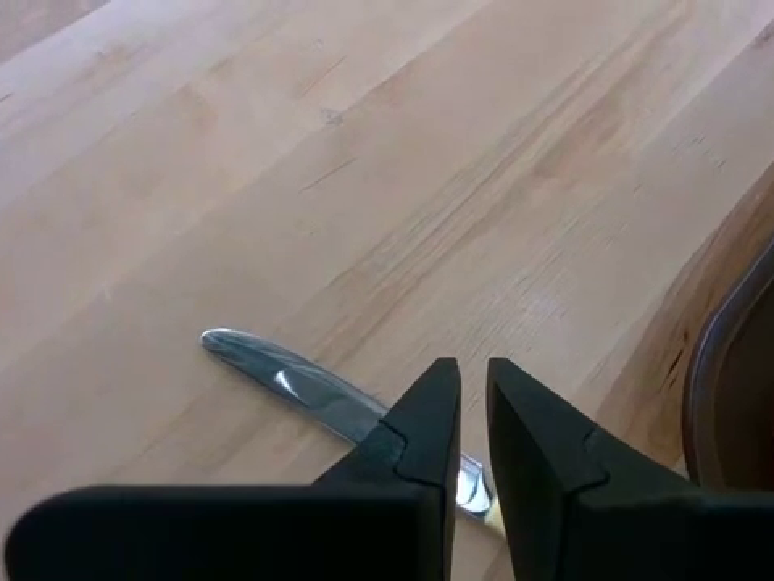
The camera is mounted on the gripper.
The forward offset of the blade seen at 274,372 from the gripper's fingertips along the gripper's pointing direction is 2.1 inches.
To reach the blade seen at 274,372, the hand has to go left.
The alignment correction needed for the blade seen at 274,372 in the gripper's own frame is 2.4 inches to the left and 1.0 inches down.
